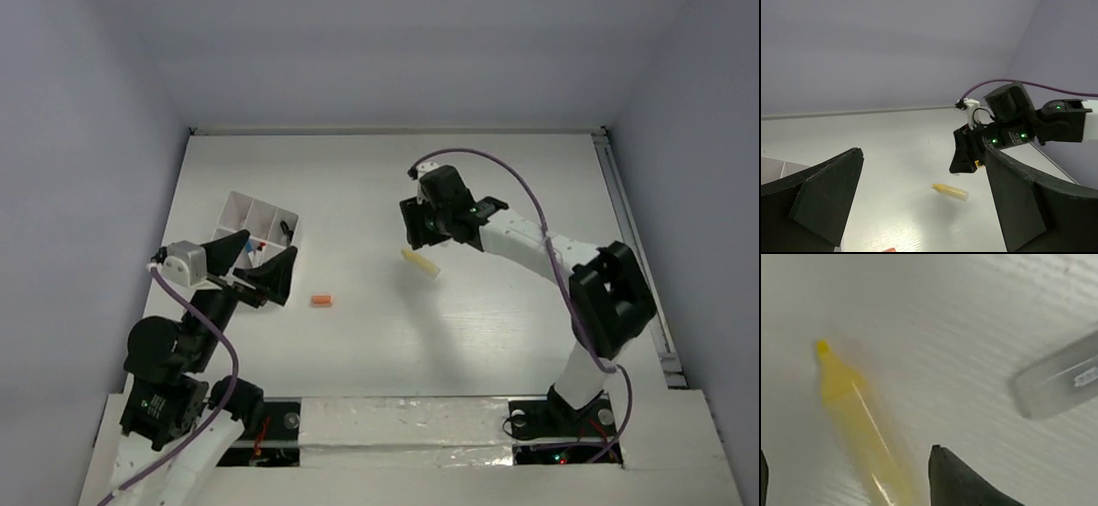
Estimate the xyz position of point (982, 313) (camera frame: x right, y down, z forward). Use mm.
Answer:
(23, -30, 227)

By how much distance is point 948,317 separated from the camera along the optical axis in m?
0.23

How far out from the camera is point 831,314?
0.734 ft

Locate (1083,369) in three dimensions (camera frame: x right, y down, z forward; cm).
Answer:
(6.5, -0.4, 22.0)

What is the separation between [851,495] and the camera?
0.24 metres

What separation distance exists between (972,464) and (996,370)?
0.05 m

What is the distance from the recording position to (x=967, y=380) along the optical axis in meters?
0.23

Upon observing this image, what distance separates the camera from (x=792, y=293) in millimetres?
221

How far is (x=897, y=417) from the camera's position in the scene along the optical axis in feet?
0.76

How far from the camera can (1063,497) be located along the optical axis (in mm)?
241

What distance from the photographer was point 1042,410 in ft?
0.75

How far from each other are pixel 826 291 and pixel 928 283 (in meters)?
0.05

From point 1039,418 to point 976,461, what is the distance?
3.5 cm

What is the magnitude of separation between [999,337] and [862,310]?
2.48 inches

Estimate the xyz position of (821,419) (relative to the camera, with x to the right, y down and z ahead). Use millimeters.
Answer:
(-51, 19, 230)

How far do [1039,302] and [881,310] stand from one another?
7.0 cm

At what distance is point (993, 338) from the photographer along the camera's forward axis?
0.750 ft

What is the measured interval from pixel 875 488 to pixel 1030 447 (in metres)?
0.08
